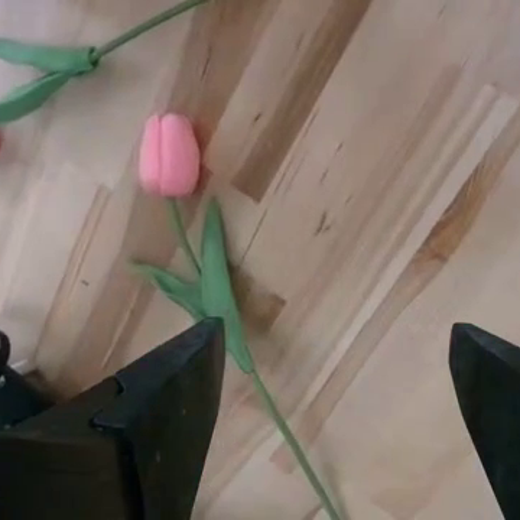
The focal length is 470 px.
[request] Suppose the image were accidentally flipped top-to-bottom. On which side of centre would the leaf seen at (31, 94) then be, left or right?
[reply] Left.
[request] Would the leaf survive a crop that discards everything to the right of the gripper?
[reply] Yes.
